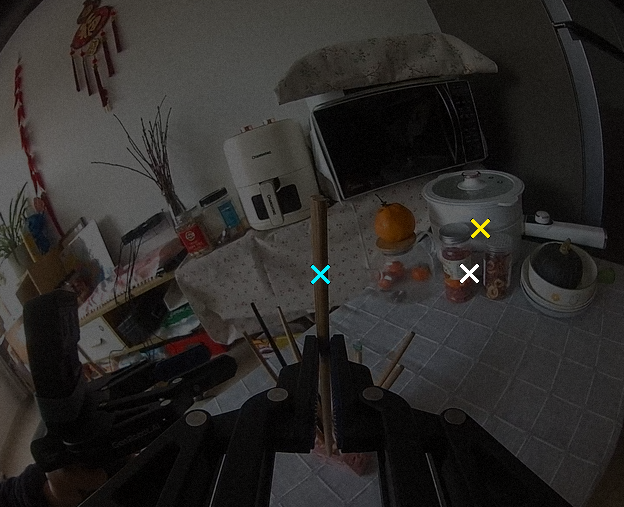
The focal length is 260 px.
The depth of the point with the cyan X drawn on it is 103 mm.
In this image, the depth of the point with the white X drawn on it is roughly 417 mm.
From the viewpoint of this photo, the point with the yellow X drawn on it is 414 mm away.
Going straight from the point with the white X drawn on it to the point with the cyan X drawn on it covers 422 mm.
